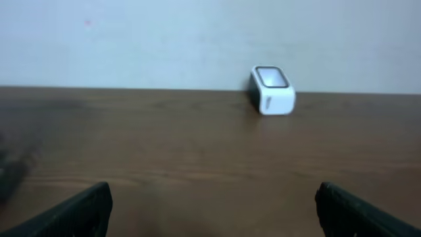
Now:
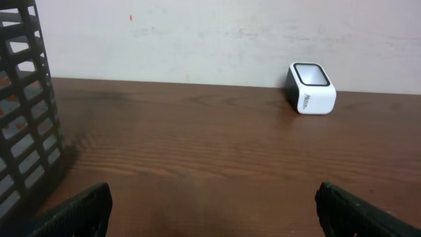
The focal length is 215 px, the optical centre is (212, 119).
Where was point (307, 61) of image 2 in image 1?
[268, 64]
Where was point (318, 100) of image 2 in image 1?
[278, 101]
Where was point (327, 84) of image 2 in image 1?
[287, 86]
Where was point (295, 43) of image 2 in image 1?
[255, 47]
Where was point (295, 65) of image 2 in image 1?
[257, 68]
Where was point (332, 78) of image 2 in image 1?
[291, 80]
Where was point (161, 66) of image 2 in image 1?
[123, 72]
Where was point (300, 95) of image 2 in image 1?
[262, 97]
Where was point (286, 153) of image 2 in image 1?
[251, 153]
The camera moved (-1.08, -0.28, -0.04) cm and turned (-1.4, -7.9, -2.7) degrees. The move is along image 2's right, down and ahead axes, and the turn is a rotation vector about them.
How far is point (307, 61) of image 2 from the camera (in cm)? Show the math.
Match in image 1: (268, 64)
Lens distortion: small
With the camera's turn undone = (268, 64) rotated by (1.4, 7.9, 2.7) degrees = (304, 59)
Shift in x = 304 - 307 = -3 px, too small to triangulate
Depth by eye ~ 58.9 cm
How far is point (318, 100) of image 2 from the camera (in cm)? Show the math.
Match in image 1: (278, 101)
Lens distortion: small
With the camera's turn undone = (278, 101) rotated by (1.4, 7.9, 2.7) degrees = (313, 99)
Shift in x = 313 - 318 = -5 px, too small to triangulate
Depth by eye ~ 48.5 cm
